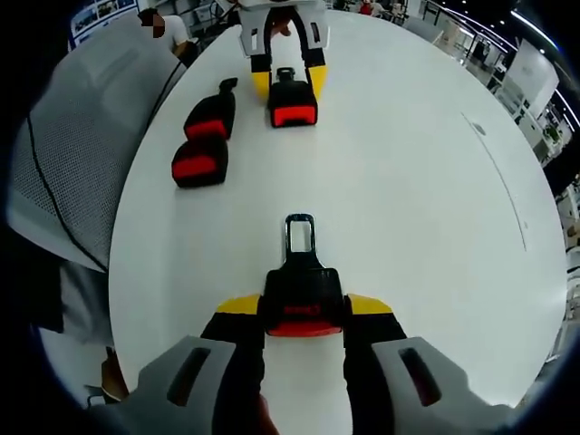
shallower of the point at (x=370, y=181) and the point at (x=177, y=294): point at (x=177, y=294)
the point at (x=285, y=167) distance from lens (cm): 17.9
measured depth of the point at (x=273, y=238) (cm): 15.2
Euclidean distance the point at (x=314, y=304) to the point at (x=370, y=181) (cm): 12.5
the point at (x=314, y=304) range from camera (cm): 11.2
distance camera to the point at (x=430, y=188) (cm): 17.6
